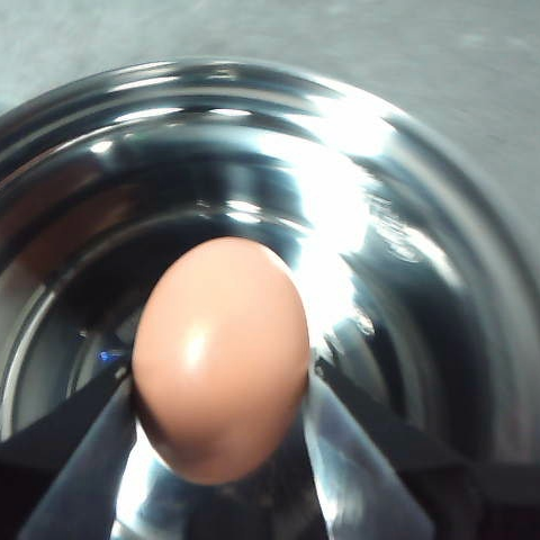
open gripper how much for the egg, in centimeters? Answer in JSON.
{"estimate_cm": 4.0}
